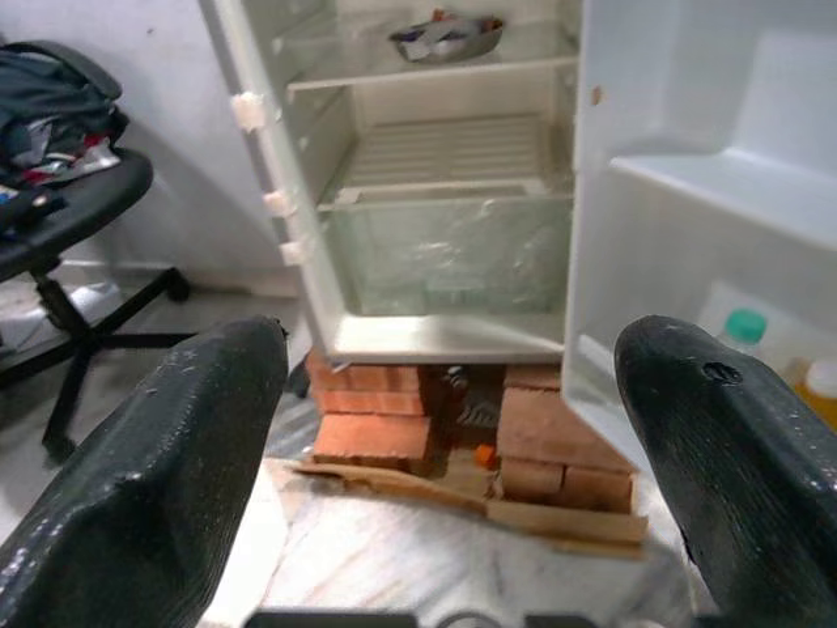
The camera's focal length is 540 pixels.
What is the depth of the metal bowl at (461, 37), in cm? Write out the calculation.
True size ≈ 14.0 cm
Endpoints: (390, 37), (500, 37)
Size in pixels = 500 - 390 = 110 px
Distance from the camera = focal length * true size / size in pixels = 540 * 14.0 / 110 = 68.7 cm
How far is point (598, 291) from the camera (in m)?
0.594
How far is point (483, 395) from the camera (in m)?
1.074
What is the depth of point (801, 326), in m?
0.460
